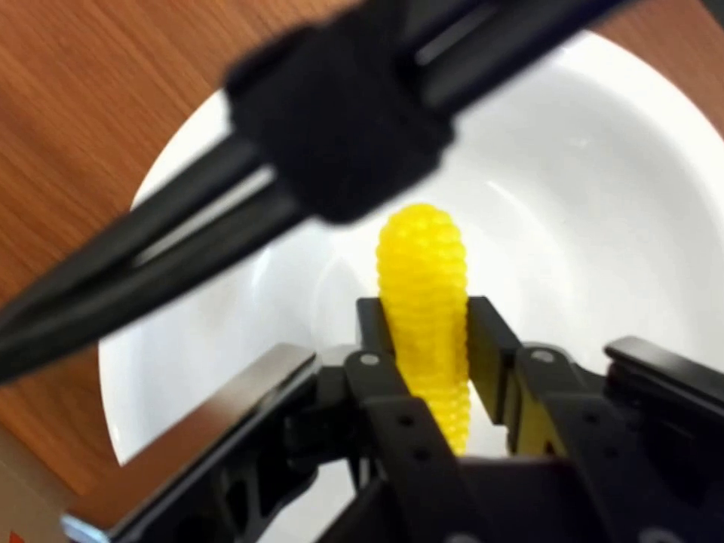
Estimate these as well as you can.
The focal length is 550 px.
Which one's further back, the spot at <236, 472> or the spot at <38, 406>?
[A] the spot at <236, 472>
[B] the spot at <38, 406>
[B] the spot at <38, 406>

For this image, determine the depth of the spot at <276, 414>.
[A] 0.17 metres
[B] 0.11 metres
[B] 0.11 metres

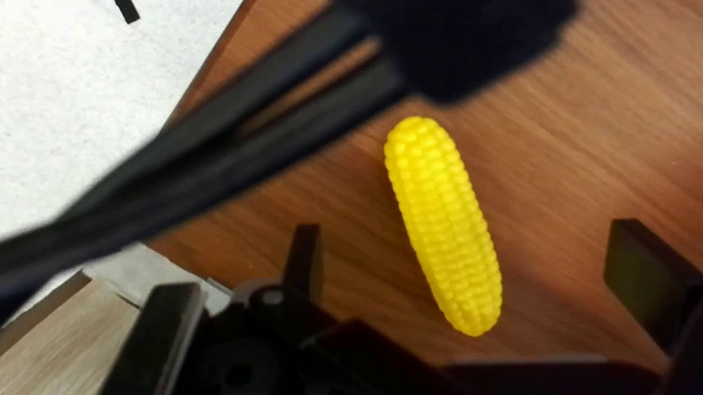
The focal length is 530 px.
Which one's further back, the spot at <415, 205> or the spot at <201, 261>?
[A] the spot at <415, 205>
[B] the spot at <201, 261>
[B] the spot at <201, 261>

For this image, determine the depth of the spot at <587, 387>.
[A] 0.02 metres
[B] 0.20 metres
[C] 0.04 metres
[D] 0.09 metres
[D] 0.09 metres

